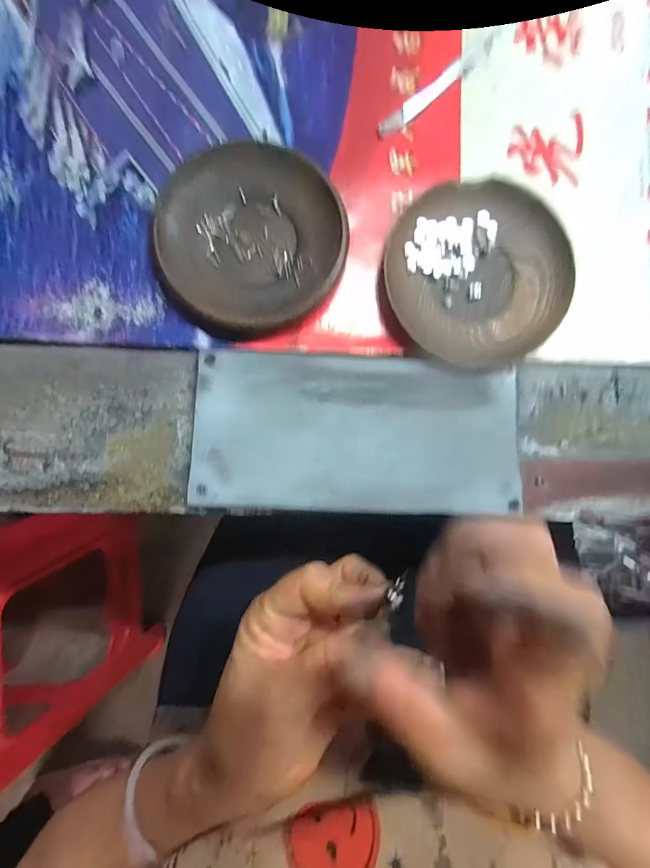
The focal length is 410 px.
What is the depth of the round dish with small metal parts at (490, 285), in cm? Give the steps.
Edge pixels: (382, 273), (575, 273)
True size ≈ 12.1 cm
Apparent size = 575 - 382 = 193 px
Depth = focal length × true size / apparent size = 410 × 12.1 / 193 = 25.7 cm
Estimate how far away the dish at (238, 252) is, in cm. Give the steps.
Edge pixels: (250, 139), (250, 340)
True size ≈ 12.3 cm
Apparent size = 340 - 139 = 201 px
Depth = focal length × true size / apparent size = 410 × 12.3 / 201 = 25.1 cm
